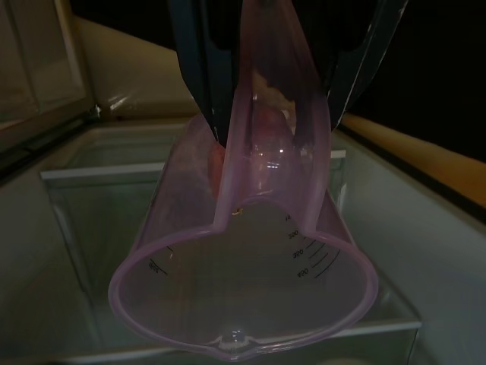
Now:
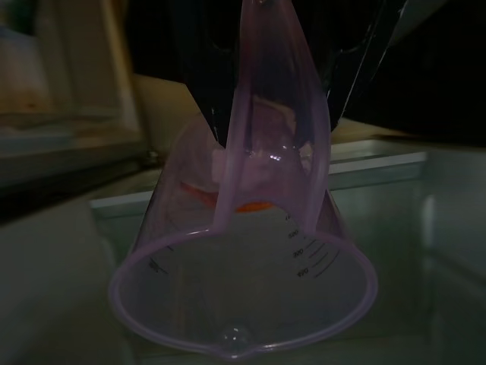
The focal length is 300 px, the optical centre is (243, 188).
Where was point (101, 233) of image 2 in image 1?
[53, 202]
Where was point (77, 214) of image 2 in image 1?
[29, 186]
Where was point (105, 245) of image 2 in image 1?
[58, 213]
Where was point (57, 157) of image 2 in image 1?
[3, 131]
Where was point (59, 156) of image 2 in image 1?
[6, 129]
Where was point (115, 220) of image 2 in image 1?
[67, 190]
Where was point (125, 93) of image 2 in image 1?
[65, 41]
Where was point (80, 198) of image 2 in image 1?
[31, 170]
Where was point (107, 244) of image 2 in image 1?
[60, 211]
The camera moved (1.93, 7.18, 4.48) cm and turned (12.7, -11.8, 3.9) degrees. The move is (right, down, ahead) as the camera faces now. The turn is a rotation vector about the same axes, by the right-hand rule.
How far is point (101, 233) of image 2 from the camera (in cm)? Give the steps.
In image 1: (53, 202)
Lens distortion: small
With the camera's turn undone = (53, 202) rotated by (-12.7, 11.8, -3.9) degrees = (129, 276)
Disparity in y = 276 - 233 = 43 px
Pixels from centre = 276 - 188 = 88 px
Depth = (focal length * move down - pixels from centre * move ahead) / disparity = (300 * 7.18 - 88 * 4.48) / 43 = (2154 - 394.24) / 43 = 1759.76 / 43 = 40.9 cm
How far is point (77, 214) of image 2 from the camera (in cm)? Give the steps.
In image 1: (29, 186)
Lens distortion: small
With the camera's turn undone = (29, 186) rotated by (-12.7, 11.8, -3.9) degrees = (110, 262)
Disparity in y = 262 - 214 = 48 px
Pixels from centre = 262 - 188 = 74 px
Depth = (focal length * move down - pixels from centre * move ahead) / disparity = (300 * 7.18 - 74 * 4.48) / 48 = (2154 - 331.52) / 48 = 1822.48 / 48 = 38.0 cm
